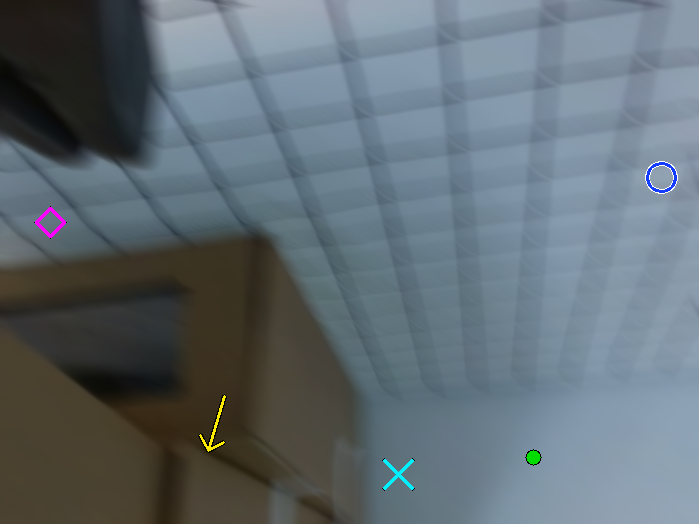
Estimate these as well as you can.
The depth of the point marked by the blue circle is 13.3 inches.
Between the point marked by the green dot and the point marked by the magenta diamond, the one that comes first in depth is the point marked by the magenta diamond.
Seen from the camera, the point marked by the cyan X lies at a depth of 22.9 inches.
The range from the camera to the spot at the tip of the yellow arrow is 12.6 inches.
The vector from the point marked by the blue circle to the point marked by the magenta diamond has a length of 12.8 inches.
